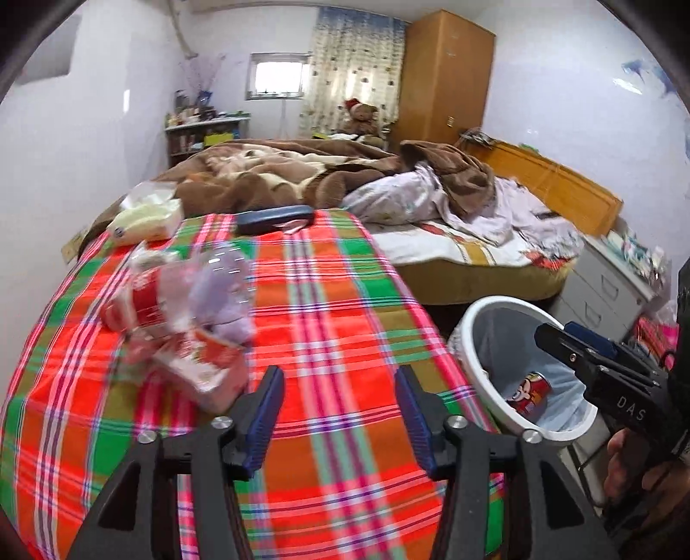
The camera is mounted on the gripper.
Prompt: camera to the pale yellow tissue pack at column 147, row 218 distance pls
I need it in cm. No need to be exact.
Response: Maybe 36 centimetres.

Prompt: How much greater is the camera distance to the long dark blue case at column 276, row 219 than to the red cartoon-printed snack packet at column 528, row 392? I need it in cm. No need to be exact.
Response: I'd say 12 centimetres.

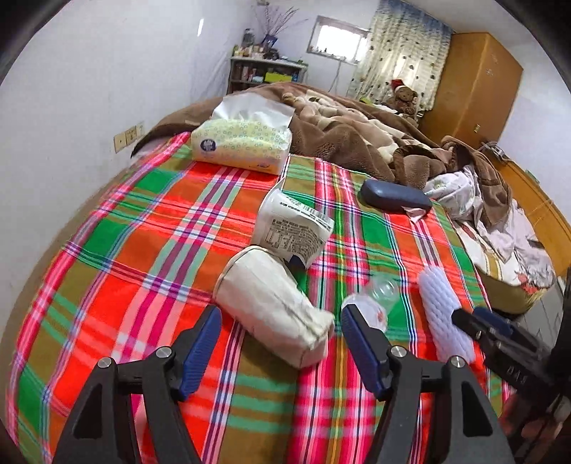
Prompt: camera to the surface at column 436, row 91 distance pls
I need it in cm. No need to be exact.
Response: Maybe 163 centimetres.

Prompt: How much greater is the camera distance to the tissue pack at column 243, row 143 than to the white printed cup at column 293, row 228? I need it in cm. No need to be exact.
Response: I'd say 11 centimetres.

